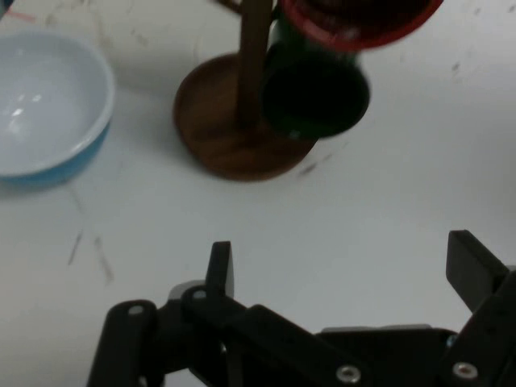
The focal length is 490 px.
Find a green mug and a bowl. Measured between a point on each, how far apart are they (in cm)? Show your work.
Green mug: at (314, 86), depth ~ 40.3 cm
Bowl: at (56, 76), depth ~ 45.8 cm
Difference across the image ~ 23.5 cm
Depth difference = 45.8 - 40.3 = 5.5 cm
Straight-line distance = sqrt(difference across the image**2 + depth difference**2) = sqrt(23.5**2 + 5.5**2) = 24.1 cm
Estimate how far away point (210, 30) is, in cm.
53.2
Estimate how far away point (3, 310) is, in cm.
37.9
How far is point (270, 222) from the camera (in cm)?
43.7
